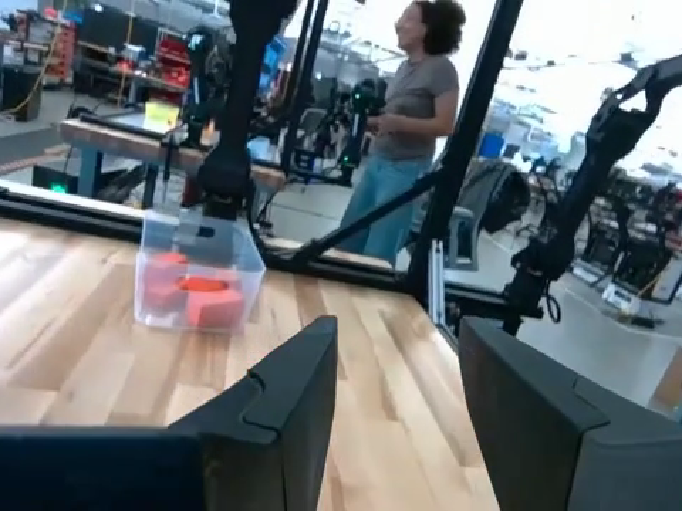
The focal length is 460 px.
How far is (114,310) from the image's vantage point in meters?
0.530

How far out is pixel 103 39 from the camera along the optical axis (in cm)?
426.9

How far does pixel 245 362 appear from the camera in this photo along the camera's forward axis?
497mm

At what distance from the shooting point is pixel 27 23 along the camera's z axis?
166.49 inches

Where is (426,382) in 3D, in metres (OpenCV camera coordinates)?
(0.105, 0.155, 0.554)

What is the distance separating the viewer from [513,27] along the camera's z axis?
70.5 centimetres

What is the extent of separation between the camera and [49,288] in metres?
0.536

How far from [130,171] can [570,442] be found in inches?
94.14

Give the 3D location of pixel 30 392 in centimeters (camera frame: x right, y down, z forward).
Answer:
(-24.9, 11.0, 37.8)

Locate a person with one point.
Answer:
(402, 121)

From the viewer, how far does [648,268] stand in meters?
4.490

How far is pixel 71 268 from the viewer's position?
23.44 inches

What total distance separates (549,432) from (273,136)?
2.071m

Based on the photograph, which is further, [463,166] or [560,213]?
[560,213]

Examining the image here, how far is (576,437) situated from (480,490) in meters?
0.399

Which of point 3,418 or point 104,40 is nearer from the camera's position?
point 3,418

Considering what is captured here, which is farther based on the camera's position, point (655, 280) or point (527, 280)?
point (655, 280)

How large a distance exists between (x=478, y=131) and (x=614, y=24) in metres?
4.460
